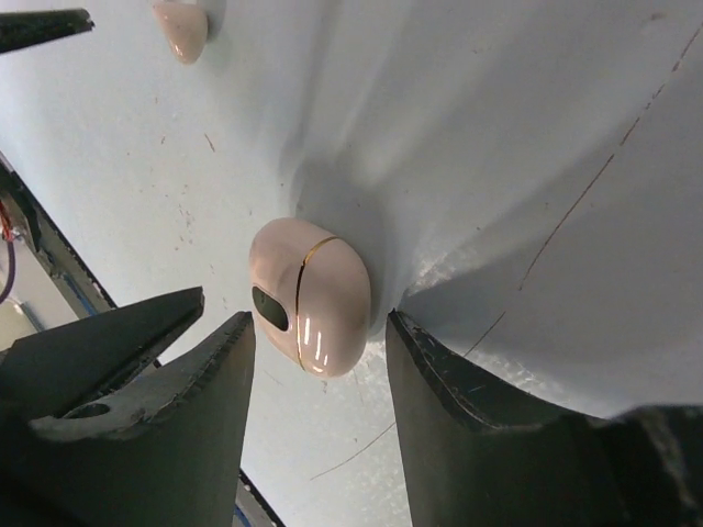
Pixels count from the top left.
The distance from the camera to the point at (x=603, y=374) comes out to 11.2 cm.
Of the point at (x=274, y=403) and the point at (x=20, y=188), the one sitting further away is the point at (x=20, y=188).
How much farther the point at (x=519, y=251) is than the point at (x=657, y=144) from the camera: 2.7 cm.
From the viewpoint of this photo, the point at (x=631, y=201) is 9.2 cm away.
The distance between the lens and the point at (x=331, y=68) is 12.4 cm.
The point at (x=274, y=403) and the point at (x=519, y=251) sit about 17.5 cm from each other.
